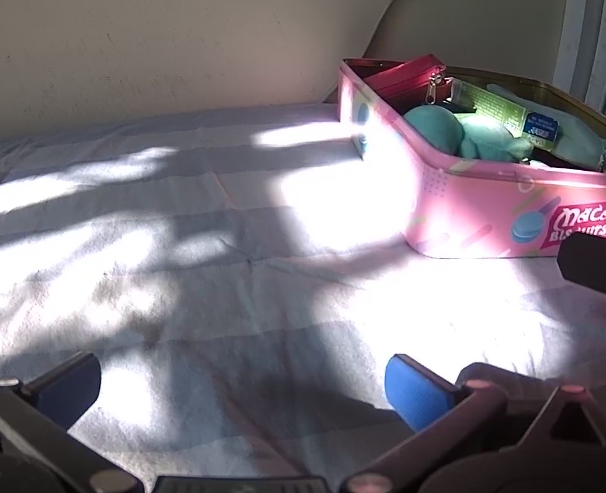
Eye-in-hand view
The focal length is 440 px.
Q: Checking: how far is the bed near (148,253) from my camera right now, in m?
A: 0.272
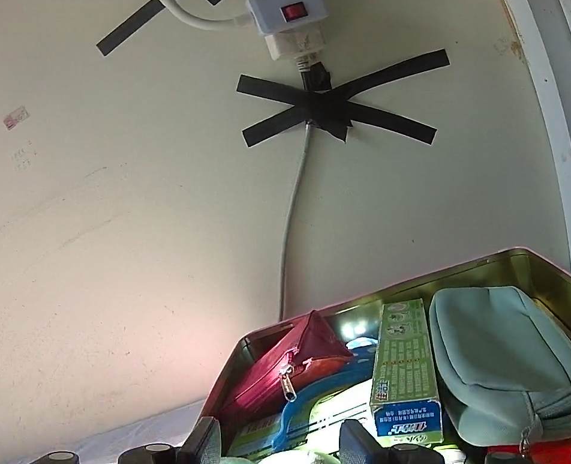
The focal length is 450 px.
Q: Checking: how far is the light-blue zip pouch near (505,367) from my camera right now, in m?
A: 0.234
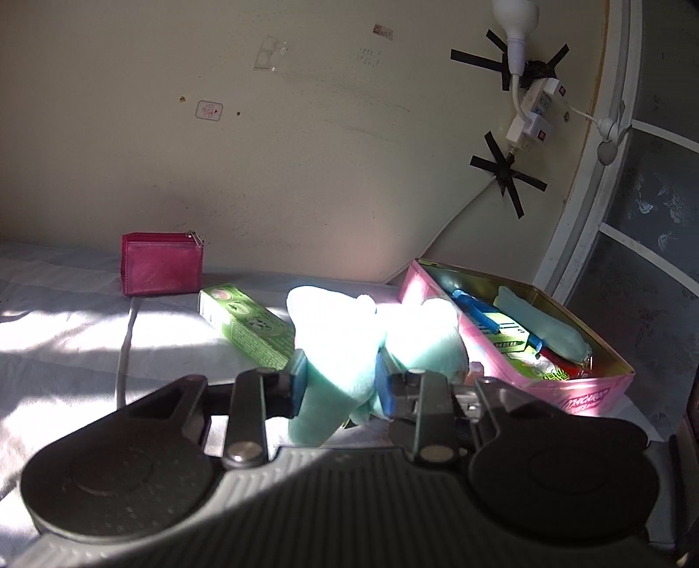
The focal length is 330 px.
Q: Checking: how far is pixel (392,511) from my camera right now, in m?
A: 0.044
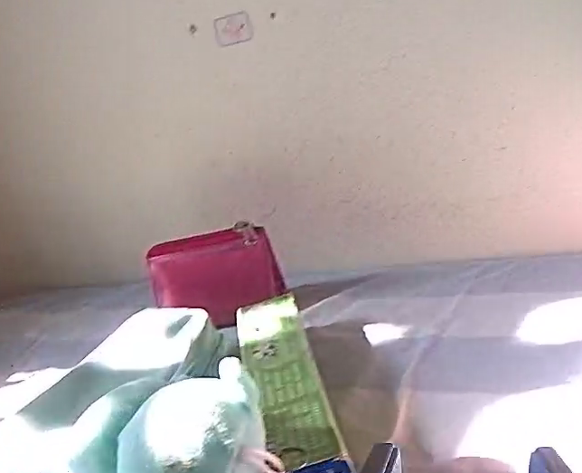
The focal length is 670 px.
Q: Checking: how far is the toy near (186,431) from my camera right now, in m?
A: 0.252
